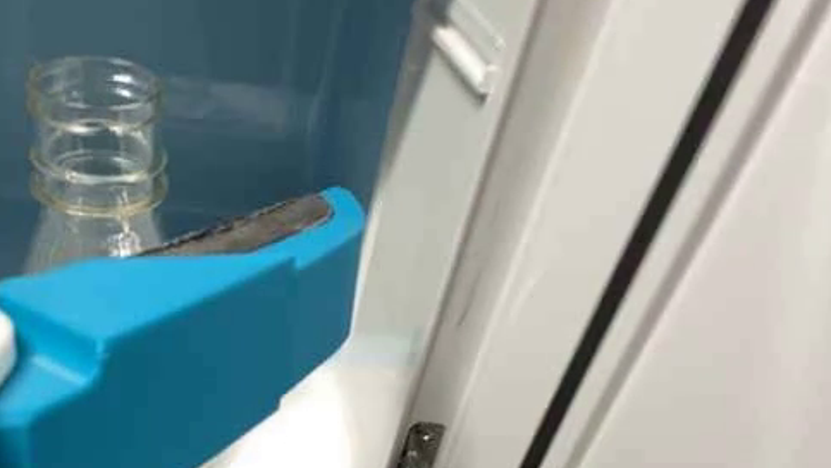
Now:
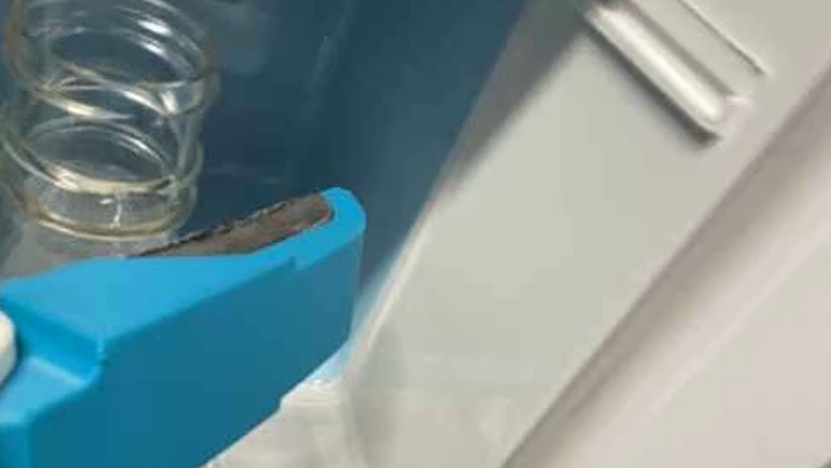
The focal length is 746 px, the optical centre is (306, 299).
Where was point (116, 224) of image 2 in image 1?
[106, 209]
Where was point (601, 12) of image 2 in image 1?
[438, 31]
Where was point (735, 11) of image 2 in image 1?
[491, 11]
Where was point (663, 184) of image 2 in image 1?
[470, 136]
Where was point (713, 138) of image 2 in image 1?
[485, 96]
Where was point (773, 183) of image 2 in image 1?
[523, 119]
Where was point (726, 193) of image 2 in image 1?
[494, 131]
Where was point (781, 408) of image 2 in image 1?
[561, 277]
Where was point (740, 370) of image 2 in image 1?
[537, 258]
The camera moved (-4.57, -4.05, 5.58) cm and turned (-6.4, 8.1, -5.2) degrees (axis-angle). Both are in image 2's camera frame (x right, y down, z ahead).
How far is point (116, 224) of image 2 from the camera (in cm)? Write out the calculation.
In image 1: (106, 209)
Lens distortion: small
Without the rotation = (106, 209) rotated by (6.4, -8.1, 5.2) degrees = (-4, 92)
Disparity in y = 92 − 224 = -132 px
Pixels from centre = 92 − 299 = -207 px
Depth = (focal length × move down − pixels from centre × move ahead) / disparity = (746 × (-4.05) − (-207) × 5.58) / (-132) = (-3021.3 − (-1155.06)) / (-132) = -1866.24 / (-132) = 14.1 cm
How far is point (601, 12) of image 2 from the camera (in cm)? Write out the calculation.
In image 1: (438, 31)
Lens distortion: small
Without the rotation = (438, 31) rotated by (6.4, -8.1, 5.2) degrees = (363, -53)
Disparity in x = 363 − 601 = -238 px
Pixels from centre = 363 − 306 = 57 px
Depth = (focal length × move right − pixels from centre × move ahead) / disparity = (746 × (-4.57) − 57 × 5.58) / (-238) = (-3409.22 − 318.06) / (-238) = -3727.28 / (-238) = 15.7 cm
